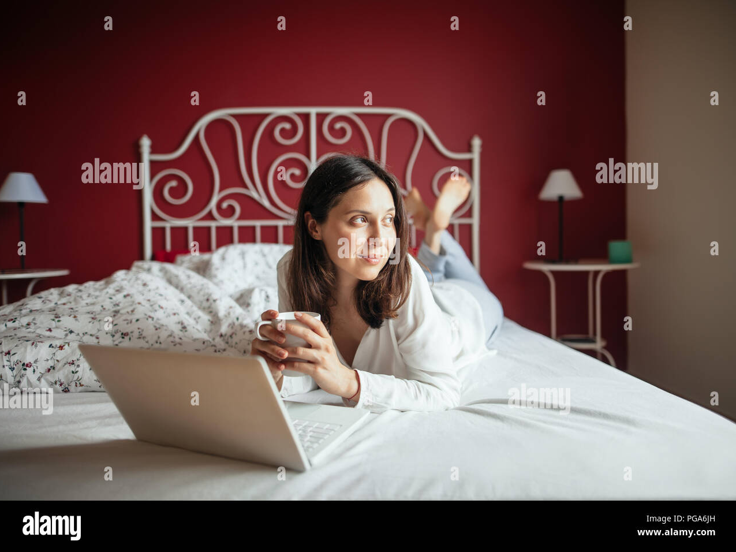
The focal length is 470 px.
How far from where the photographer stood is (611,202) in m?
2.69

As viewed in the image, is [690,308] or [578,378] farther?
[690,308]

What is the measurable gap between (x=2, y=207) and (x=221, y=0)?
1630 millimetres

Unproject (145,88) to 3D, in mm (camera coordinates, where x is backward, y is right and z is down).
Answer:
(-2541, -1211, -1020)

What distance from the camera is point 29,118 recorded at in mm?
2521

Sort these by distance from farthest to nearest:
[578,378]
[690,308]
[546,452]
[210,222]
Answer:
1. [210,222]
2. [690,308]
3. [578,378]
4. [546,452]

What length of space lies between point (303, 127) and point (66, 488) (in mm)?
2251

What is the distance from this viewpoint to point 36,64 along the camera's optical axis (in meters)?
2.52

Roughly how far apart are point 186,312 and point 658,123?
2414 millimetres

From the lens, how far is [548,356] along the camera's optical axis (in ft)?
4.49

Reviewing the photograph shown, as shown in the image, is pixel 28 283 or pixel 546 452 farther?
pixel 28 283

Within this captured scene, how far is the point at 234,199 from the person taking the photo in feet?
8.46

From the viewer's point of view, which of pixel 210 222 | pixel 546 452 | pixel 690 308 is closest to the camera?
pixel 546 452

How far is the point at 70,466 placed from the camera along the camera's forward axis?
0.69 m

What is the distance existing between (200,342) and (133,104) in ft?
6.27

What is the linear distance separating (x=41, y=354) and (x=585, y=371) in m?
1.33

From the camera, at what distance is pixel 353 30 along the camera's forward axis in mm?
2576

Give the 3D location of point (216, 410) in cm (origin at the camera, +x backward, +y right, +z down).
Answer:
(-62, -20, 18)

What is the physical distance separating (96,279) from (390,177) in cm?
221

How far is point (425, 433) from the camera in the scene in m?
0.79

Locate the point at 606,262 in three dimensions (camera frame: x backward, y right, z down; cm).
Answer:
(-243, 124, -7)

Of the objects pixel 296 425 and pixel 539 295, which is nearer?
pixel 296 425
